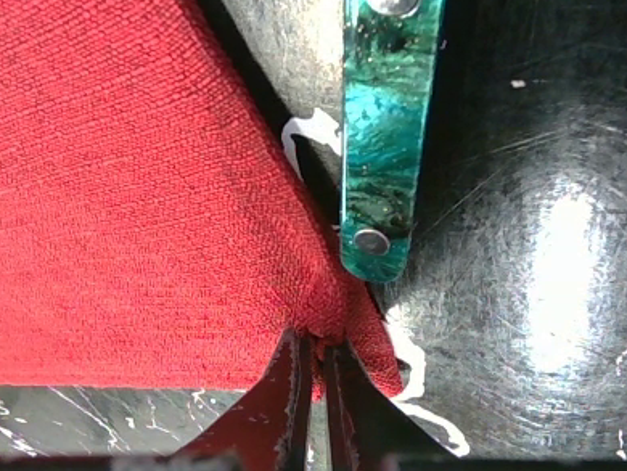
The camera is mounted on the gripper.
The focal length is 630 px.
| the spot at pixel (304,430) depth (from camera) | 8.6 centimeters |
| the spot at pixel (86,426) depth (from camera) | 25.9 centimeters |
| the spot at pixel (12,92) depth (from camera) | 12.0 centimeters |
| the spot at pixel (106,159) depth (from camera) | 12.5 centimeters |
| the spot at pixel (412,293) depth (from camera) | 12.9 centimeters |
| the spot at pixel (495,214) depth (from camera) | 10.6 centimeters |
